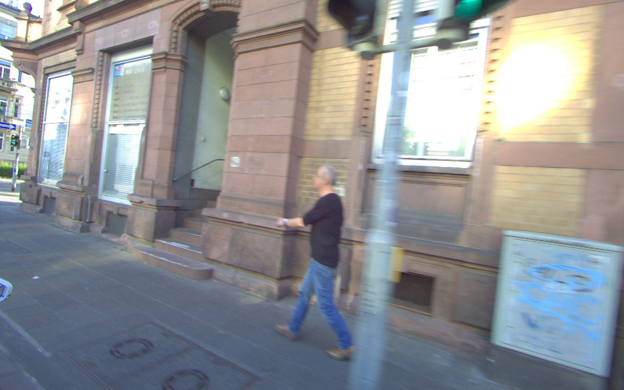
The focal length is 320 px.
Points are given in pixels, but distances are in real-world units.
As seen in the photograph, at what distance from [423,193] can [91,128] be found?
718 cm

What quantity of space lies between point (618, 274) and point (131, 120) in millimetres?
7763

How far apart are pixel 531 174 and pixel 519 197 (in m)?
0.24

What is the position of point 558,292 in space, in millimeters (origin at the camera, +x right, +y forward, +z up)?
(1998, 2617, -698)

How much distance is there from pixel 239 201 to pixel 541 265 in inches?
141

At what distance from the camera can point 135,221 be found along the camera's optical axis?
585 centimetres

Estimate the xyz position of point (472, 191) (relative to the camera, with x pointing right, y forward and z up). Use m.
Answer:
(1.69, 3.40, 0.12)

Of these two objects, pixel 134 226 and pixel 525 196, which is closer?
pixel 525 196

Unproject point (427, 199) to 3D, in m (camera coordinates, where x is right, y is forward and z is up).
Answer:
(1.32, 3.72, 0.05)

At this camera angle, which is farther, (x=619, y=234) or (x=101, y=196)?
(x=101, y=196)

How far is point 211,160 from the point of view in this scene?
6.75 m

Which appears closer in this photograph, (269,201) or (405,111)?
(405,111)

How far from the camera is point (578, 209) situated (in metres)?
2.90

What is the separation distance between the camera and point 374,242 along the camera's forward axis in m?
3.78

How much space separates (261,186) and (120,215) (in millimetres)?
4077

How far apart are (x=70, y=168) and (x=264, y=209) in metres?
5.99

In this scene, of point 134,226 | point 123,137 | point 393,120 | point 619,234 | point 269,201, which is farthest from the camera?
point 123,137

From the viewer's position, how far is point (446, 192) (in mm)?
3602

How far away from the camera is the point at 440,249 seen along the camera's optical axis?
3.38m

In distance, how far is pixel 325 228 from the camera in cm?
294

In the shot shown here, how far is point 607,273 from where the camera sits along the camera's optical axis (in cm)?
246

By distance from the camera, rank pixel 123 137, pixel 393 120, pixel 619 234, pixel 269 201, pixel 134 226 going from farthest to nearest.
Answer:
pixel 123 137, pixel 134 226, pixel 269 201, pixel 619 234, pixel 393 120

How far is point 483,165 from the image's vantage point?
3313mm
